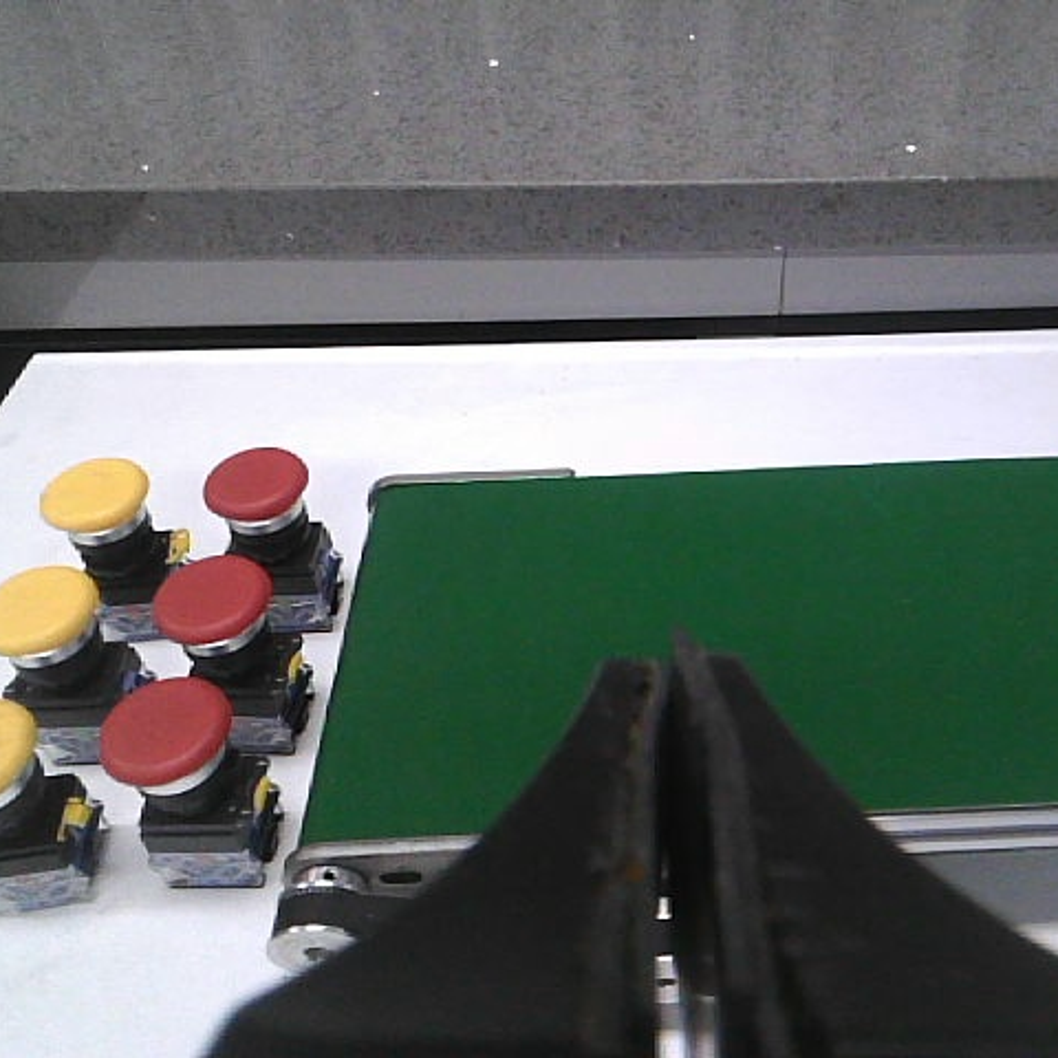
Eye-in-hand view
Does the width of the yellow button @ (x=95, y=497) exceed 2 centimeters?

Yes.

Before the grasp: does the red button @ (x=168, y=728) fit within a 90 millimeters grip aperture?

Yes.

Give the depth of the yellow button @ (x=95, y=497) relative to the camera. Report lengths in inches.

16.2 inches.

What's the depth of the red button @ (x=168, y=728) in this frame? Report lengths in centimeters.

33.1 centimeters.

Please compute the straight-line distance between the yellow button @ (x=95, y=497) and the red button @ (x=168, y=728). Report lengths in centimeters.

12.3 centimeters.

